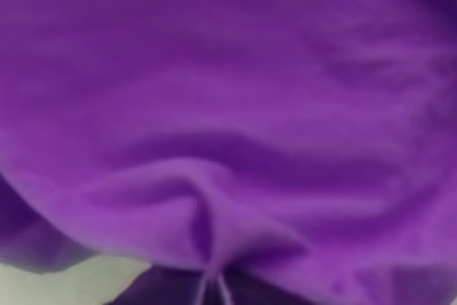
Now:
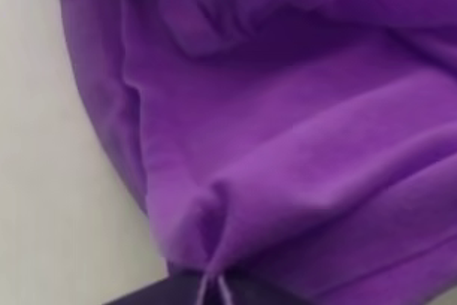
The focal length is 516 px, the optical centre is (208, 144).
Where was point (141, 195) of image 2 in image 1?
out of view
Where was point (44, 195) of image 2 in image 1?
out of view
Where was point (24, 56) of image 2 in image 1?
out of view
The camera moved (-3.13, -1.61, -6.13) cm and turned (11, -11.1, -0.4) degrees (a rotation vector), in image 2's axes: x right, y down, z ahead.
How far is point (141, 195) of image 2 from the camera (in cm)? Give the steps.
Same point in image 1: out of view, so can't triangulate
Estimated depth ~ 21.9 cm
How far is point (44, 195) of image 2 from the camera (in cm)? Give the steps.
Same point in image 1: out of view, so can't triangulate
Estimated depth ~ 22.0 cm
